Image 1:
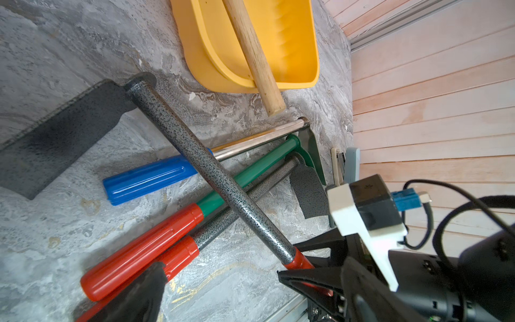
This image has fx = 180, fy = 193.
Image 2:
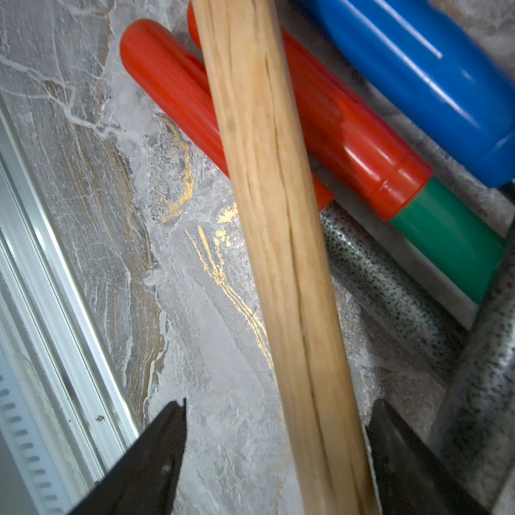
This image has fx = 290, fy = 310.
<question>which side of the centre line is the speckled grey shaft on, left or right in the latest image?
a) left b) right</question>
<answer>b</answer>
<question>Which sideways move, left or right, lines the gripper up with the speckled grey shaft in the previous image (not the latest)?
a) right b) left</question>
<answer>b</answer>
